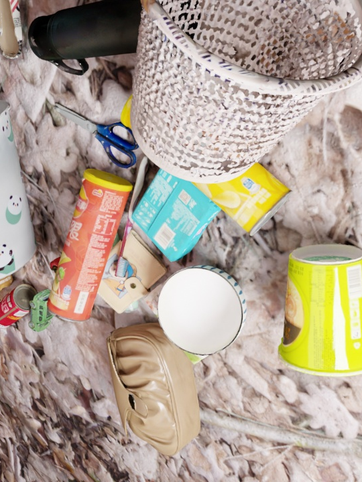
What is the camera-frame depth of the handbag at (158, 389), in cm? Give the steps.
Edge pixels: (143, 323), (166, 455)
Real size parallel to the image plane ≈ 20.9 cm
Size in pixels = √((166 − 143)² + (455 − 323)²) = 134 px
Focal length ≈ 620 px
Distance from the camera = focal length × real size / size in pixels = 620 × 20.9 / 134 = 96.7 cm
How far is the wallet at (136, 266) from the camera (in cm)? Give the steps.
Edge pixels: (99, 297), (151, 251)
Real size parallel to the image plane ≈ 10.4 cm
Size in pixels = √((151 − 99)² + (297 − 251)²) = 69 px
Distance from the camera = focal length × real size / size in pixels = 620 × 10.4 / 69 = 93.4 cm
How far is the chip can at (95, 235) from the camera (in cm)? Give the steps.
Edge pixels: (110, 173), (62, 318)
Real size parallel to the image plane ≈ 22.2 cm
Size in pixels = √((110 − 62)² + (318 − 173)²) = 153 px
Distance from the camera = focal length × real size / size in pixels = 620 × 22.2 / 153 = 90.0 cm
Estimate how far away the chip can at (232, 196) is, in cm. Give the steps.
Edge pixels: (129, 98), (270, 219)
Real size parallel to the image plane ≈ 21.9 cm
Size in pixels = √((270 − 129)² + (219 − 98)²) = 186 px
Distance from the camera = focal length × real size / size in pixels = 620 × 21.9 / 186 = 73.0 cm
